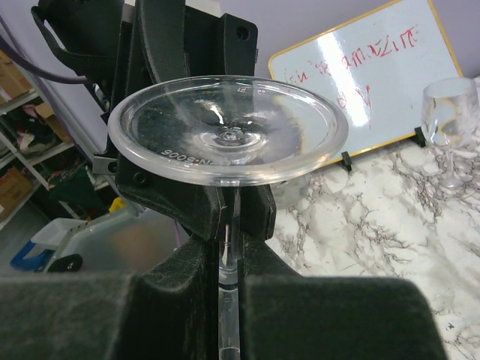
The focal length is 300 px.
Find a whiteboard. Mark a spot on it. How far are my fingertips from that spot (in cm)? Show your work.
Where the fingertips would meet: at (230, 220), depth ≈ 14.9 cm
Whiteboard: at (372, 65), depth ≈ 61.5 cm
Ahead = object depth - fingertip depth = 61.5 - 14.9 = 46.6 cm
Right of the fingertips ≈ 28.0 cm
Down from the fingertips ≈ -26.6 cm
Total distance = sqrt(ahead^2 + right^2 + down^2) = sqrt(46.6^2 + 28.0^2 + (-26.6)^2) = 60.5 cm
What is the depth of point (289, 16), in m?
0.663
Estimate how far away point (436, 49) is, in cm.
58.3
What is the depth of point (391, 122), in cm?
60.5
